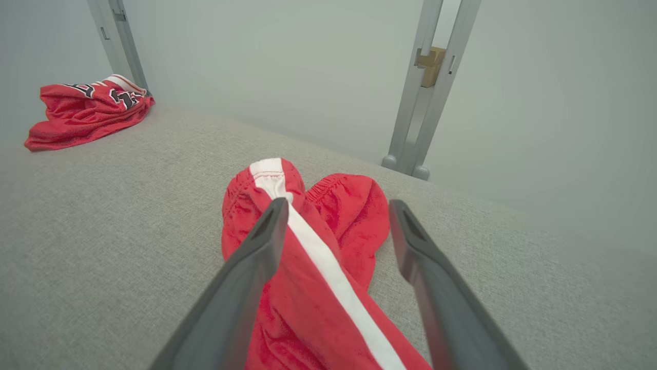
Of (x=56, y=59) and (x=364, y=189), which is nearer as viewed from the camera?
(x=364, y=189)

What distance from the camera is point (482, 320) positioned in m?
0.059

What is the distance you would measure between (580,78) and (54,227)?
801mm

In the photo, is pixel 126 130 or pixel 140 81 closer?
pixel 126 130

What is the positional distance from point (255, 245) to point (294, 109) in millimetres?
708

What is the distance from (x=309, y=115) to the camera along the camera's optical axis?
733mm

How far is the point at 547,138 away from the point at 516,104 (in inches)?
3.90

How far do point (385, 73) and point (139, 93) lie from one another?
0.518 meters

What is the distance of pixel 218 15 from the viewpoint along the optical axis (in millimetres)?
685

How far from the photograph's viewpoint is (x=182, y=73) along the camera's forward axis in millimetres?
856

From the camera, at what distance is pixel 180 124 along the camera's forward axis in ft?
1.497

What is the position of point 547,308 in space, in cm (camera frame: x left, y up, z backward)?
(-19.6, -11.1, -21.9)

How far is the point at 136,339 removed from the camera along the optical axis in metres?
0.177

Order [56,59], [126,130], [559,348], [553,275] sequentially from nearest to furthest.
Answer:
[559,348] < [553,275] < [126,130] < [56,59]

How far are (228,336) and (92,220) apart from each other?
11.89 inches

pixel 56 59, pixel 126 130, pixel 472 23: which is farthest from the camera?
pixel 56 59

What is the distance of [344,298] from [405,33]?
0.570 m

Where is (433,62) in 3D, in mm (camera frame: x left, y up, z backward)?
(-226, 259, -538)

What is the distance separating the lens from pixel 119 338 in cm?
17.6

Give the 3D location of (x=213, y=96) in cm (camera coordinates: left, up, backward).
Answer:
(39.0, 29.4, -85.1)

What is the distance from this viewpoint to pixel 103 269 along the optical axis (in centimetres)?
21.6

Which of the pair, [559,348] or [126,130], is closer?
[559,348]

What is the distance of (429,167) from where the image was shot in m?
0.657
